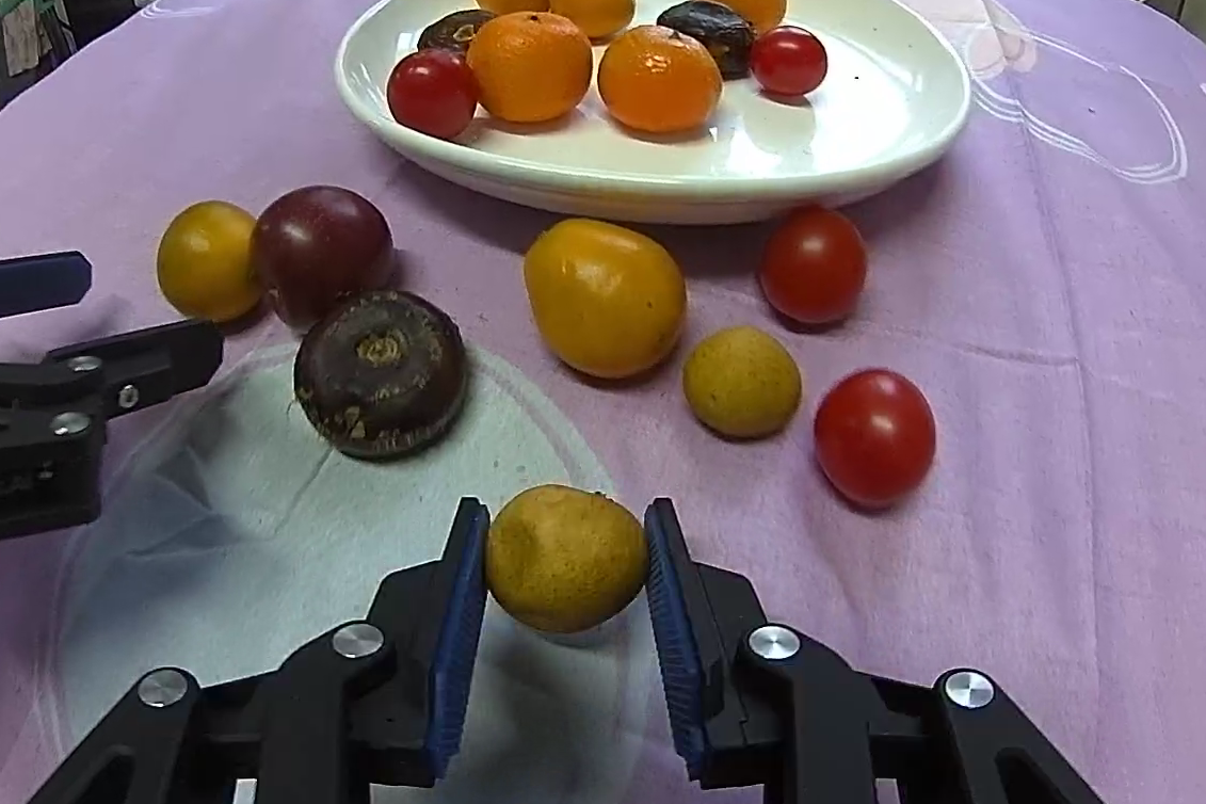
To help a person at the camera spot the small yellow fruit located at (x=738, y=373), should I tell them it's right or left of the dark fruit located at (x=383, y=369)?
Right.

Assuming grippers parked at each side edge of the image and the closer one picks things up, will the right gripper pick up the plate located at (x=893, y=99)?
Yes.

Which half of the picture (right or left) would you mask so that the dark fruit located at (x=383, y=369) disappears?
Left.

